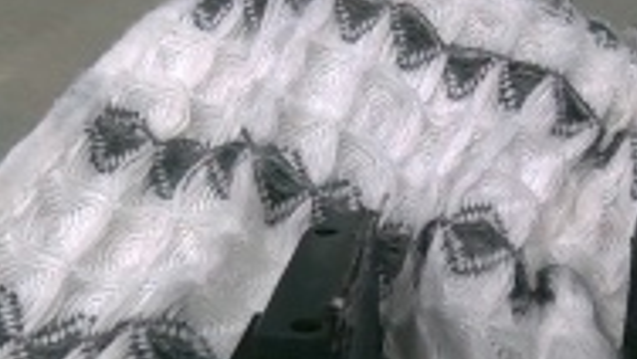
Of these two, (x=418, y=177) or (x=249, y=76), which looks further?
(x=249, y=76)

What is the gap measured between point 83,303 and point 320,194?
44 mm

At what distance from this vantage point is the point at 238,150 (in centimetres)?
14.8

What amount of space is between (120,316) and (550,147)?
0.277ft

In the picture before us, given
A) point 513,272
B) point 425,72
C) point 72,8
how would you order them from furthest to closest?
point 72,8
point 425,72
point 513,272

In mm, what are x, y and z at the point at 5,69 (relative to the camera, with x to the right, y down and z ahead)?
(-174, -61, 459)

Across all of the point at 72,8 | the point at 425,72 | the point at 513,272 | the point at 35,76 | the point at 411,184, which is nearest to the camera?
the point at 513,272

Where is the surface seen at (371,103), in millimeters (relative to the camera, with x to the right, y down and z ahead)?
(12, -16, 161)

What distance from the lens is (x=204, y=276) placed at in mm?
121

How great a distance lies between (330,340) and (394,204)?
0.207ft

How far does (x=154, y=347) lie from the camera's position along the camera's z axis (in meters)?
0.11

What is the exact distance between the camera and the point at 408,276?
0.12 meters

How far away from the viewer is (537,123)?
150 mm

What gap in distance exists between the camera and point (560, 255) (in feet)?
0.40

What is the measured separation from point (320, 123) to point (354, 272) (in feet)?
0.23

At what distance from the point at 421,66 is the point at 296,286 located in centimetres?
9.3

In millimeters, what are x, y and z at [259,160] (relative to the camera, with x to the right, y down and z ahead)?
(-11, -3, 144)

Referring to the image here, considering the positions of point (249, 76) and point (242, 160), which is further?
point (249, 76)

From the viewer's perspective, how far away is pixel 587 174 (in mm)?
142

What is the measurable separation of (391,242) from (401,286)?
11mm

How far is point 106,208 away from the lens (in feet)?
0.46

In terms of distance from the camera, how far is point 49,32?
48.4 cm

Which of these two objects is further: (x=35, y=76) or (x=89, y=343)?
(x=35, y=76)
